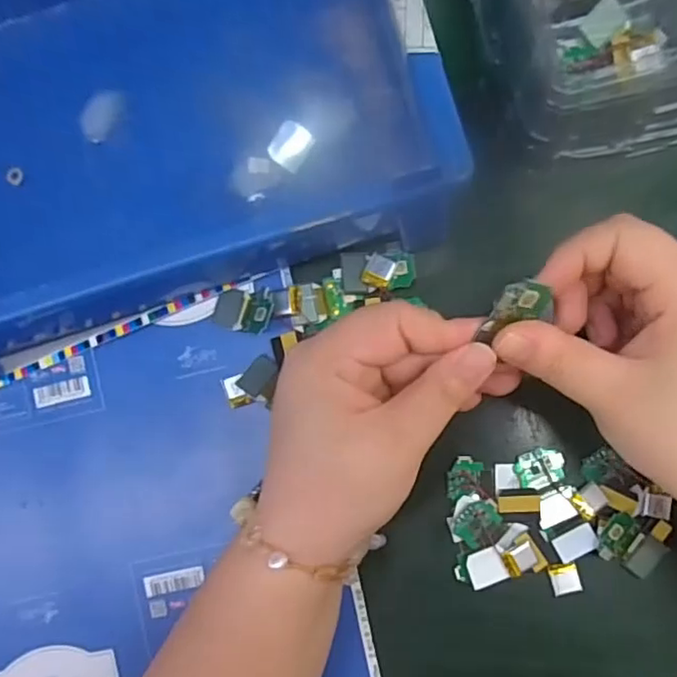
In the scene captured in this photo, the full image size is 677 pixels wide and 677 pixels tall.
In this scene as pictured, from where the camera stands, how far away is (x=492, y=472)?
0.996 ft

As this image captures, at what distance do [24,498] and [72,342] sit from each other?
0.09 metres

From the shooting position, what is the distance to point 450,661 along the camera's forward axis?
0.29m

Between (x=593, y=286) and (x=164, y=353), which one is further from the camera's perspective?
(x=164, y=353)

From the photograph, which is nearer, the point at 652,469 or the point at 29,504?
the point at 652,469

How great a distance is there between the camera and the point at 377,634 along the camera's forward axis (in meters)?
0.30

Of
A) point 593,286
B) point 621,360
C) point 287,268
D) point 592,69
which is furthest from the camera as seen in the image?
point 287,268

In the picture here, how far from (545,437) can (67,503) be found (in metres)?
0.27

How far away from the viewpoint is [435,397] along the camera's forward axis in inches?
9.12

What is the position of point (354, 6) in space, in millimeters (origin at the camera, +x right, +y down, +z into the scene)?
(13, -172, 352)

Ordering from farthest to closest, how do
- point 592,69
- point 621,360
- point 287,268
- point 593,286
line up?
point 287,268 > point 592,69 > point 593,286 > point 621,360

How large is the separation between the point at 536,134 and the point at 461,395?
14.5 cm

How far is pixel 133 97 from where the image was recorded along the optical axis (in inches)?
14.50

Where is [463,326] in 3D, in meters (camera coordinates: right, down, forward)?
(0.050, -0.003, 0.233)

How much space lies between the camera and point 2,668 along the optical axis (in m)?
0.34

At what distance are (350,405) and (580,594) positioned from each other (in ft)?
0.56

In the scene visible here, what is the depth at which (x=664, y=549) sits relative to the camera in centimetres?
28.0

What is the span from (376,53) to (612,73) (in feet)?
0.41

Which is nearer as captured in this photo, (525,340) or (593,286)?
(525,340)

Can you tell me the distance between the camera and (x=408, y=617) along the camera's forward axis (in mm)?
301

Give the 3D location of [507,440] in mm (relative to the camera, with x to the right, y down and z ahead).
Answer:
(90, 55, 306)

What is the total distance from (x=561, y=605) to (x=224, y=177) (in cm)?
28.6

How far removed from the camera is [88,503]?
348 mm
